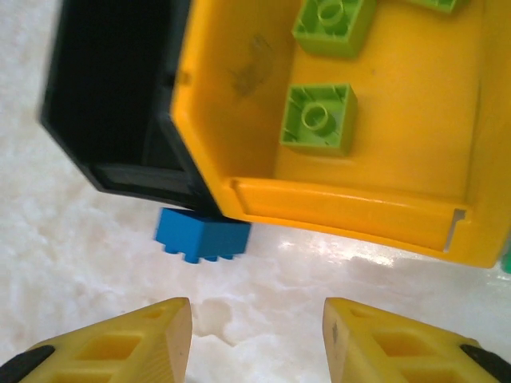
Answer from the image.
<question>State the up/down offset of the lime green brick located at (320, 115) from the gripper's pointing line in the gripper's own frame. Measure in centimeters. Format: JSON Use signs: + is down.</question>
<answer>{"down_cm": -3.9}</answer>
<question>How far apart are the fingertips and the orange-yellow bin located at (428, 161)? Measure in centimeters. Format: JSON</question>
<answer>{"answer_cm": 11.2}</answer>
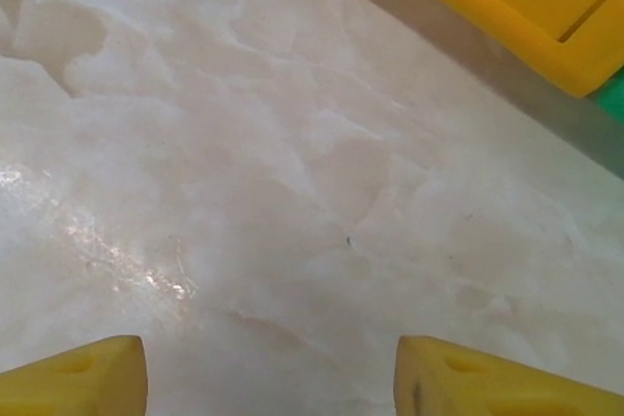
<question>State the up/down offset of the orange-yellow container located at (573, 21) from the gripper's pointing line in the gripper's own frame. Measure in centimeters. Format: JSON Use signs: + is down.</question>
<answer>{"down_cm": -3.9}</answer>
